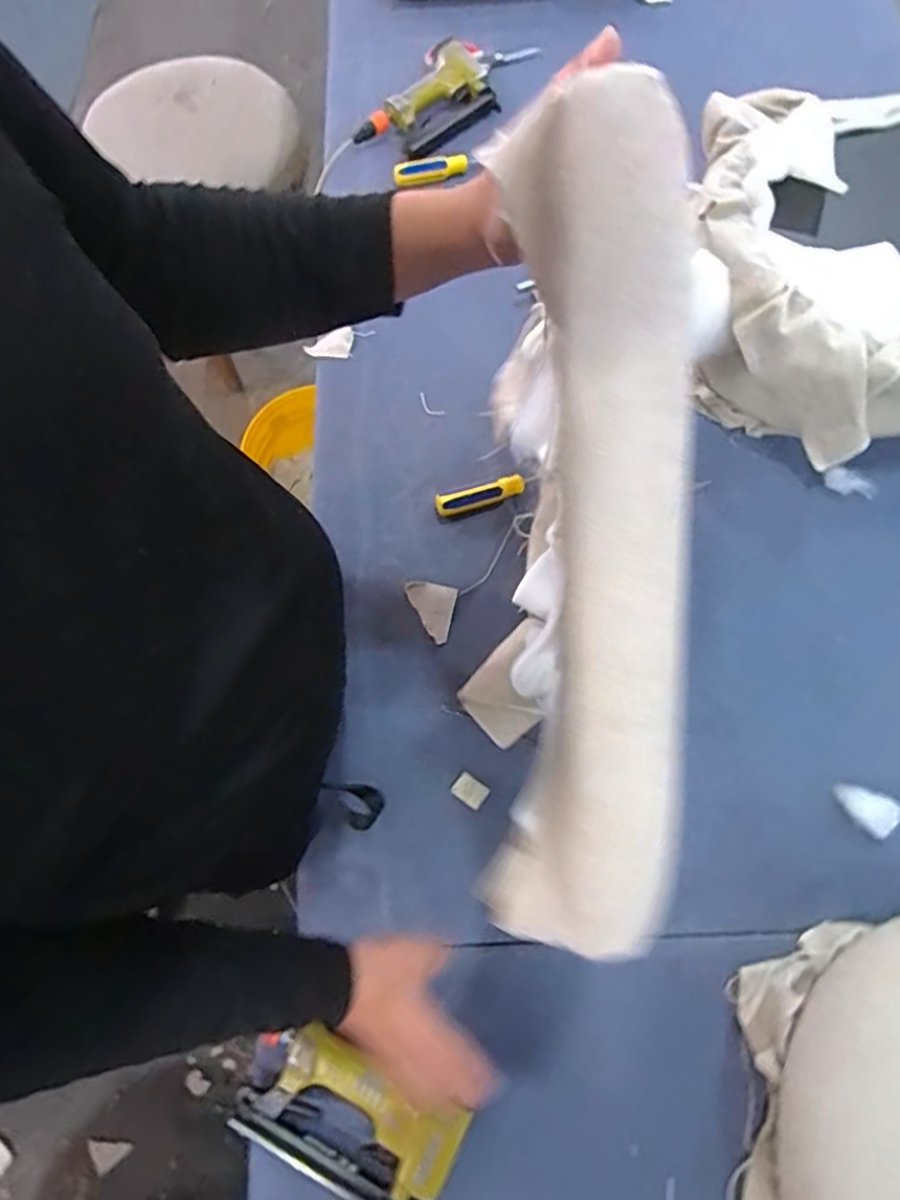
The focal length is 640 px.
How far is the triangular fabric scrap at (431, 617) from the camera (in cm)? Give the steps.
Endpoints: (437, 583), (437, 646)
True size ≈ 7.5 cm
Apparent size = 646 - 583 = 63 px
Depth = focal length × true size / apparent size = 640 × 7.5 / 63 = 76.2 cm
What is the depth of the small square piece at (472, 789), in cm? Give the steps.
Endpoints: (454, 780), (484, 801)
True size ≈ 4.0 cm
Apparent size = √((484 - 454)² + (801 - 780)²) = 37 px
Depth = focal length × true size / apparent size = 640 × 4.0 / 37 = 69.2 cm
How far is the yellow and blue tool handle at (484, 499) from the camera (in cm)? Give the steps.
Endpoints: (435, 510), (525, 485)
True size ≈ 11.8 cm
Apparent size = √((525 - 435)² + (510 - 485)²) = 93 px
Depth = focal length × true size / apparent size = 640 × 11.8 / 93 = 81.2 cm
